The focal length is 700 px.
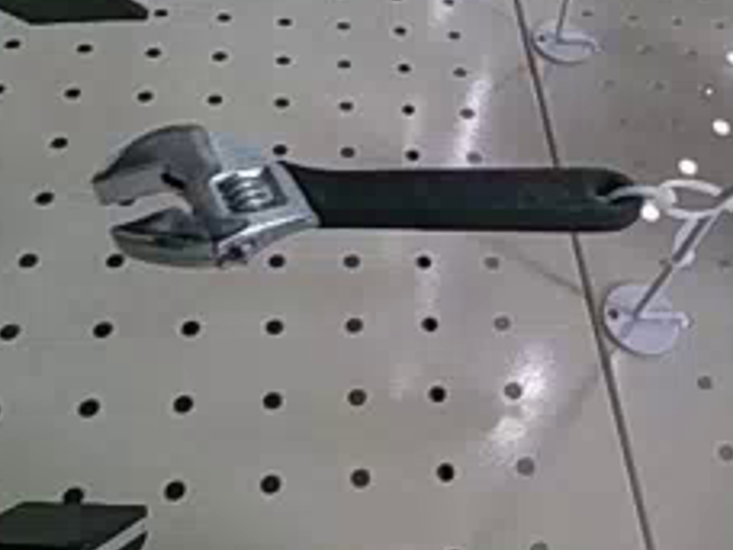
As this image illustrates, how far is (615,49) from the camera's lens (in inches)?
14.70

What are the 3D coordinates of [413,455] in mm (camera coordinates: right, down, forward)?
(17, 62, 242)

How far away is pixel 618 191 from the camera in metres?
0.197

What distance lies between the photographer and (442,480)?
23.7 centimetres

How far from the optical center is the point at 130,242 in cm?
18.3

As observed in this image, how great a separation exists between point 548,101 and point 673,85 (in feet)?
0.263

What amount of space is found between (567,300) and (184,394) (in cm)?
15.0

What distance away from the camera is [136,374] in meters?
0.252

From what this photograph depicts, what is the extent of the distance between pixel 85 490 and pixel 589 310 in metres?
0.191

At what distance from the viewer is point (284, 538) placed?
0.225 metres

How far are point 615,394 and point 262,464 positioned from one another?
132mm

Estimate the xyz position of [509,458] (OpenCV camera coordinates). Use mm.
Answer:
(51, 65, 243)

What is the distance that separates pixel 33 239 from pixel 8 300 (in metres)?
0.026

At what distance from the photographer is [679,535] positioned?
23.1 centimetres

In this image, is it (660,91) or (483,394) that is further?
(660,91)

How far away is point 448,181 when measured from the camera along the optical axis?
19.2 centimetres

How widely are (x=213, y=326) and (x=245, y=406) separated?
34 millimetres

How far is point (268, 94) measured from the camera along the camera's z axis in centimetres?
32.9

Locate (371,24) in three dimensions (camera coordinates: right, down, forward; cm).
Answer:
(0.4, -13.1, 36.4)

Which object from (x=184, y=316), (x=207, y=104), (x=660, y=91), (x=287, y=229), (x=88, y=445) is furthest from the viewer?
(x=660, y=91)

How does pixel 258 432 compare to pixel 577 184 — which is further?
pixel 258 432

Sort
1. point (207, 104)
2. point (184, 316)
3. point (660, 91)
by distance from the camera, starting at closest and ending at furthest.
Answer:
point (184, 316) < point (207, 104) < point (660, 91)

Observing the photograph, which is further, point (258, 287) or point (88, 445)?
point (258, 287)
